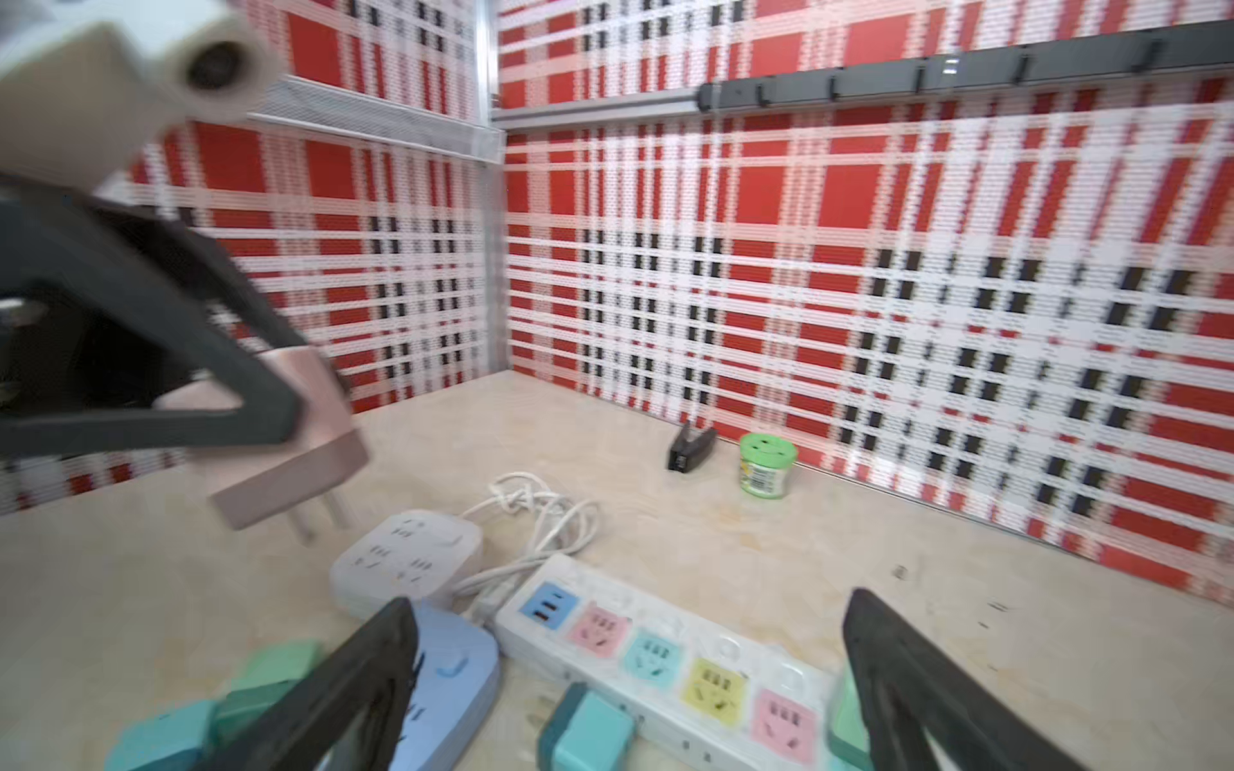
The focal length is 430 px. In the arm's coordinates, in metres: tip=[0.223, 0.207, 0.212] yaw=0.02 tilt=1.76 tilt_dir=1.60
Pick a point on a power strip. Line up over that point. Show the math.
Power strip: at (717, 697)
Spot straight below the gripper: below the image
Offset right in the image ≈ 0.067 m
Offset up in the image ≈ 0.126 m
Image right, in the arm's axes = (cos(yaw), sin(yaw)) = (cos(0.02), sin(0.02)) = (1.000, 0.020)
Image up, in the arm's axes = (-sin(yaw), cos(yaw)) = (-0.020, 1.000)
Move = offset right × image right + offset up × image up = 0.067 × (1.000, 0.020) + 0.126 × (-0.020, 1.000) = (0.064, 0.127) m
New position = tip + move = (0.223, 0.207) + (0.064, 0.127) = (0.287, 0.334) m
Length of the move = √(0.064² + 0.127²) = 0.142 m
Already lined up (within 0.02 m)? 0.142 ≥ 0.02, so no
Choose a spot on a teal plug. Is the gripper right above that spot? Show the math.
Teal plug: at (589, 729)
Spot straight below the gripper: below the image
Offset right in the image ≈ -0.011 m
Offset up in the image ≈ 0.108 m
Image right, in the arm's axes = (cos(yaw), sin(yaw)) = (cos(0.02), sin(0.02)) = (1.000, 0.020)
Image up, in the arm's axes = (-sin(yaw), cos(yaw)) = (-0.020, 1.000)
Move = offset right × image right + offset up × image up = -0.011 × (1.000, 0.020) + 0.108 × (-0.020, 1.000) = (-0.013, 0.108) m
New position = tip + move = (0.223, 0.207) + (-0.013, 0.108) = (0.210, 0.315) m
Length of the move = √((-0.013)² + 0.108²) = 0.109 m
Lined up (within 0.02 m)? 0.109 ≥ 0.02, so no
